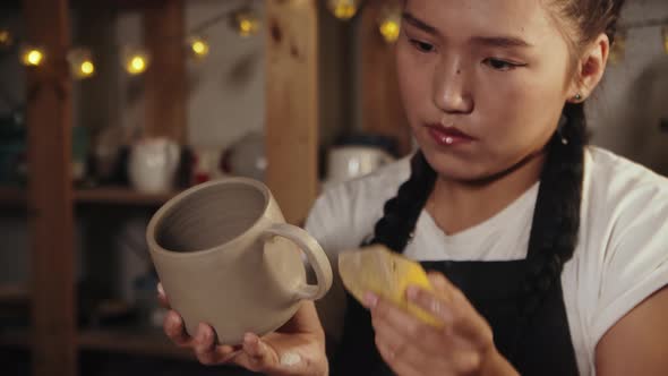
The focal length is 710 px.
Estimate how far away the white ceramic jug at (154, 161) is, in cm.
222.7
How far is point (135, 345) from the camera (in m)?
2.21
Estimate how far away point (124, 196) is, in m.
2.23
